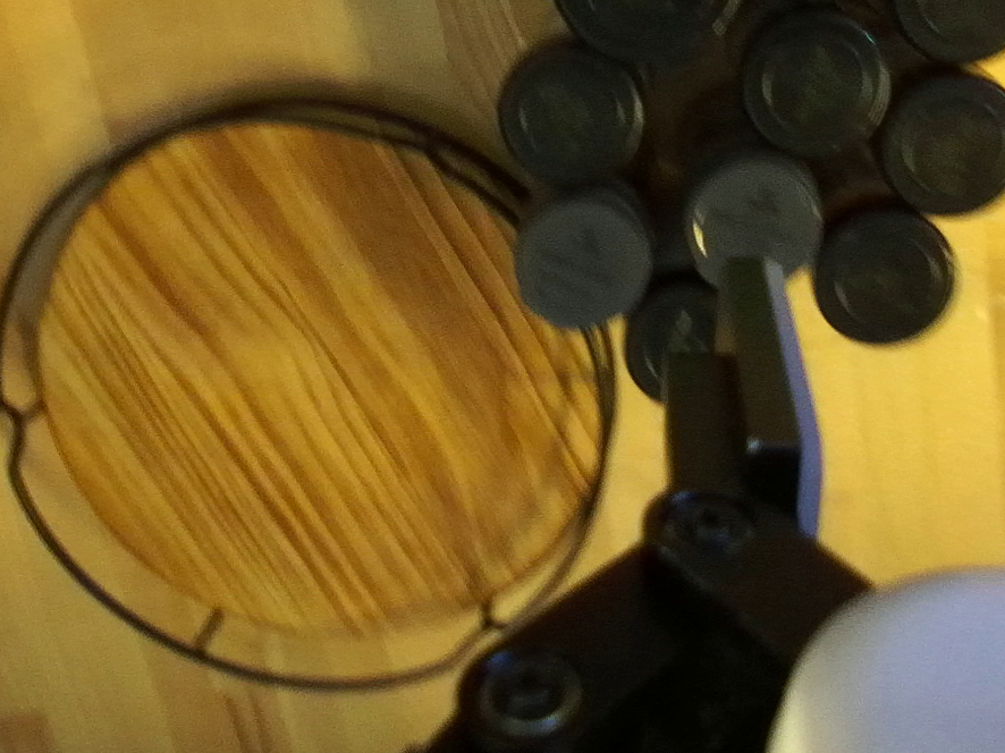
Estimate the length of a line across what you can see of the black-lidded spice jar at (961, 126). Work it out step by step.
Actual span ≈ 4.4 cm
Opposite edges: (922, 211), (985, 77)
Span in pixels = √((985 - 922)² + (211 - 77)²) = 148 px
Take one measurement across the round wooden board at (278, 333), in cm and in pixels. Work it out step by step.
Actual span ≈ 22.7 cm
Opposite edges: (160, 146), (456, 613)
Span in pixels = √((456 - 160)² + (613 - 146)²) = 553 px
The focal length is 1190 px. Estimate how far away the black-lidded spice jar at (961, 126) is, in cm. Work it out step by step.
Distance from the camera = focal length · actual span / span in pixels = 1190 · 4.4 / 148 = 35.4 cm
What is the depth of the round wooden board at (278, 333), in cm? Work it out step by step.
Distance from the camera = focal length · actual span / span in pixels = 1190 · 22.7 / 553 = 48.8 cm
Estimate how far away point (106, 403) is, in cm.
48.2
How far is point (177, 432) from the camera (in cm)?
48.5
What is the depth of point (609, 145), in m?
0.354
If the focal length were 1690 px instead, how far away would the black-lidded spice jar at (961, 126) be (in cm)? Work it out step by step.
Distance from the camera = focal length · actual span / span in pixels = 1690 · 4.4 / 148 = 50.2 cm
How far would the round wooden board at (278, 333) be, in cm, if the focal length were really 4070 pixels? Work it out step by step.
Distance from the camera = focal length · actual span / span in pixels = 4070 · 22.7 / 553 = 167.1 cm
